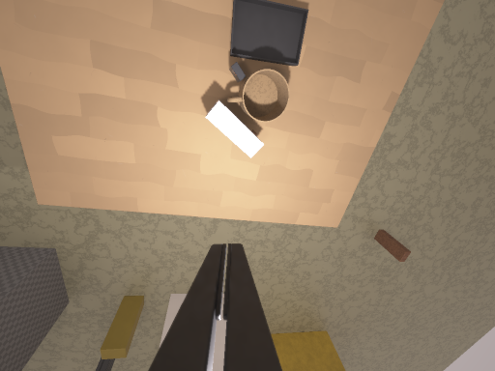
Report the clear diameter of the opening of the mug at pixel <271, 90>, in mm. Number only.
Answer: 92
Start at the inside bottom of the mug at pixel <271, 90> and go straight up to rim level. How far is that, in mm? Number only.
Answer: 74
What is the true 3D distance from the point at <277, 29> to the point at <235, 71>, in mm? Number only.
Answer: 137
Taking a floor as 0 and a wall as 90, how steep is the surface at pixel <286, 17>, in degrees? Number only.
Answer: 0
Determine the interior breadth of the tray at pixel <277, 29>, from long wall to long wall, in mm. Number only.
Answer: 90
